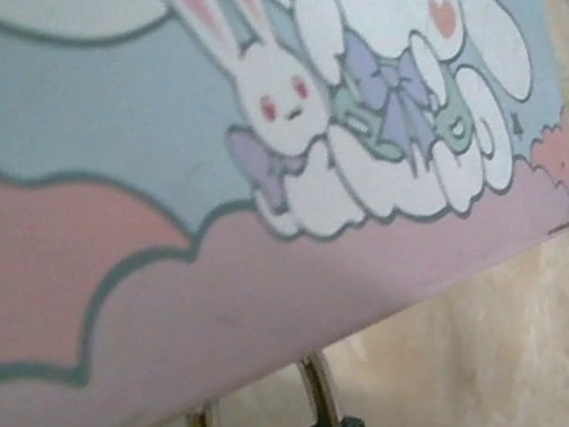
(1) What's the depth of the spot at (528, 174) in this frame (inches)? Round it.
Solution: Close to 4 in.
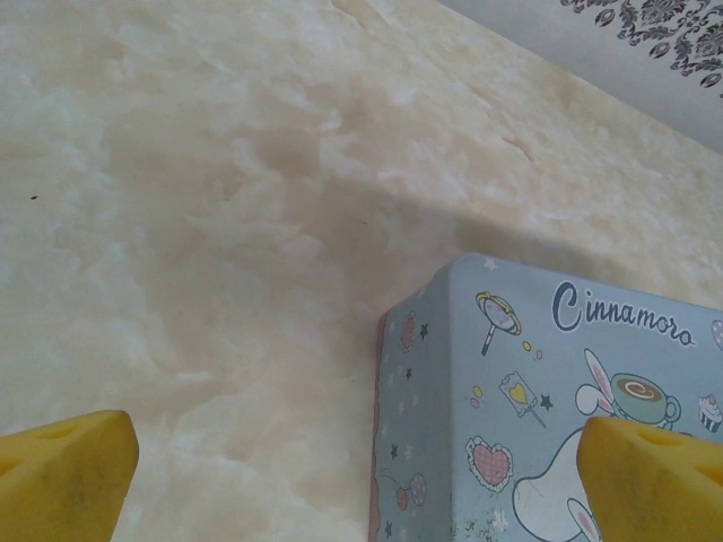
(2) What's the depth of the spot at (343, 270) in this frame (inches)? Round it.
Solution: Close to 10 in.
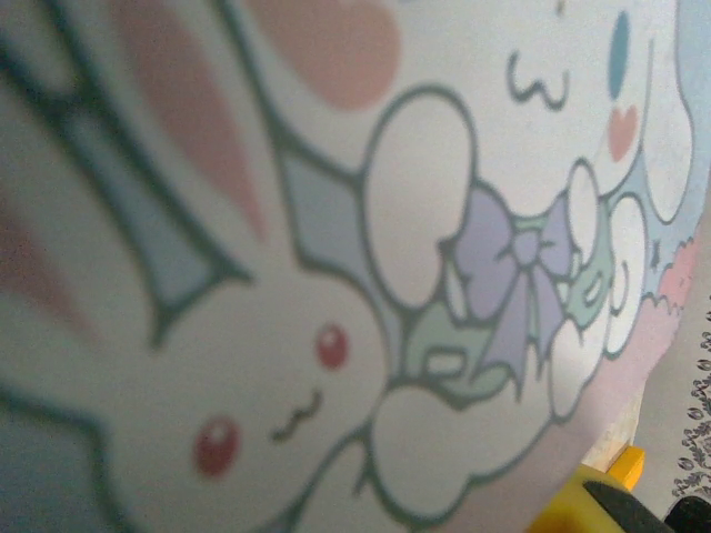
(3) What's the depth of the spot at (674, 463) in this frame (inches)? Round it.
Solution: Close to 20 in.
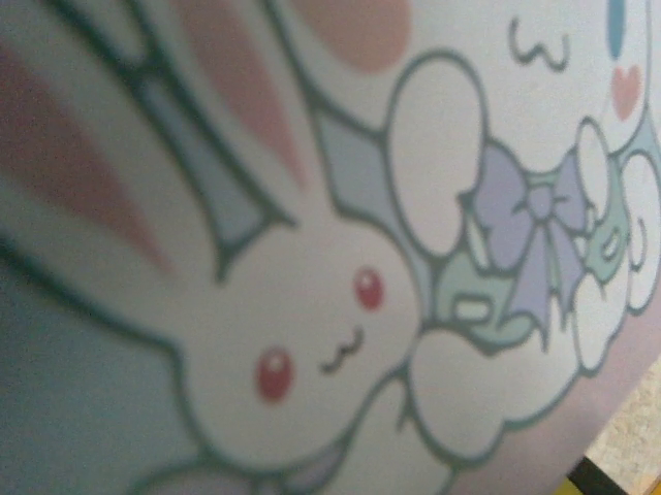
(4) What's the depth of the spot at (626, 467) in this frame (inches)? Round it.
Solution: Close to 13 in.
